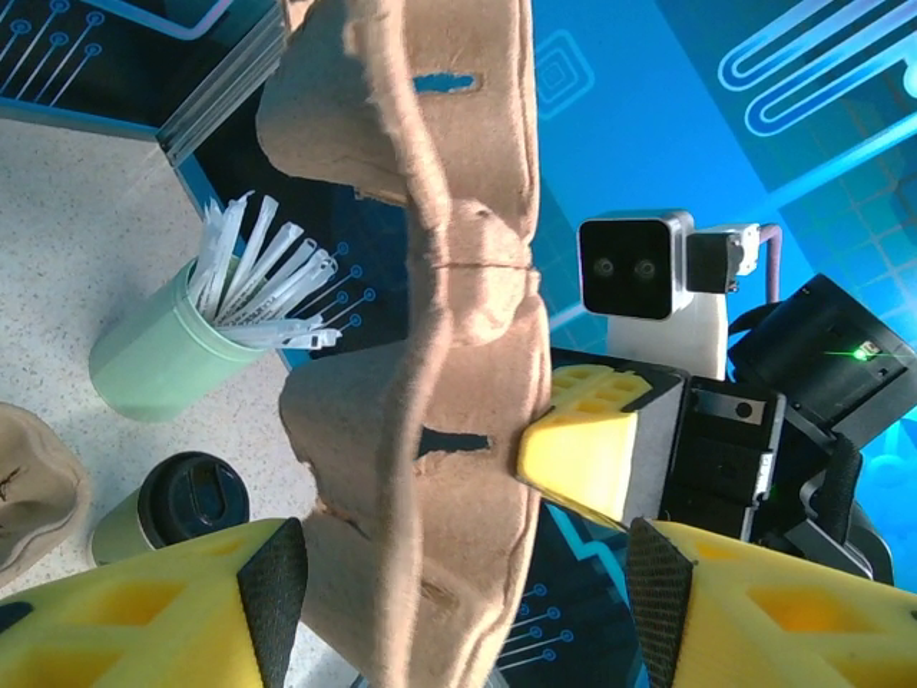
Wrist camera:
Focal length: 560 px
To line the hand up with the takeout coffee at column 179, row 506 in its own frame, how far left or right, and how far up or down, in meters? Move the gripper 0.209 m left and 0.217 m down.
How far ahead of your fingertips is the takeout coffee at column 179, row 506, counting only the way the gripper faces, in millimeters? The takeout coffee at column 179, row 506 is 235 mm ahead.
